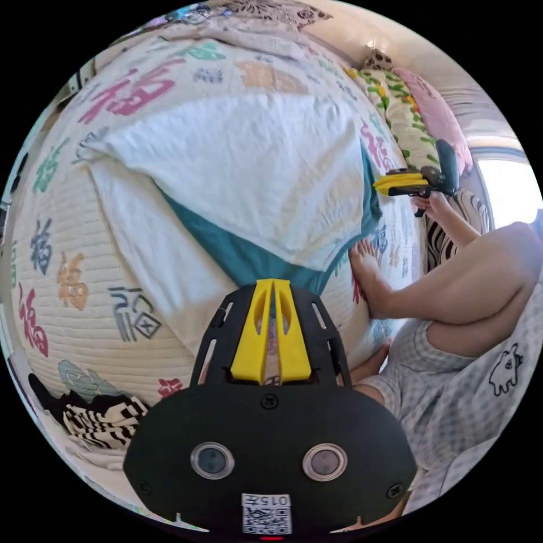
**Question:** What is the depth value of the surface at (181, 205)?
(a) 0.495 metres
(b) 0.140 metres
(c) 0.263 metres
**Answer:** b

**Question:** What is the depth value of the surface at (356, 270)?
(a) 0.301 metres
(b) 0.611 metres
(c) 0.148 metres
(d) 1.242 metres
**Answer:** a

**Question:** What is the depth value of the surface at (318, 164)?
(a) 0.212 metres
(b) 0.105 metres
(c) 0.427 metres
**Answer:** a

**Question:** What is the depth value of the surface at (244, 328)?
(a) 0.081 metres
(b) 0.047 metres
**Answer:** a

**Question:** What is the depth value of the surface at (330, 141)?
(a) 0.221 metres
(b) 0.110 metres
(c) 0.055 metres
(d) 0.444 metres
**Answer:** a

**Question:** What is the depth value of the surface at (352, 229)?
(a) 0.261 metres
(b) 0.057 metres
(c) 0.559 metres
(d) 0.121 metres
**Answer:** a

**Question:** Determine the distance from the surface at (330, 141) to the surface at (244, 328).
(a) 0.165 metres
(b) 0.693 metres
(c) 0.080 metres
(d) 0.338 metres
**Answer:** d

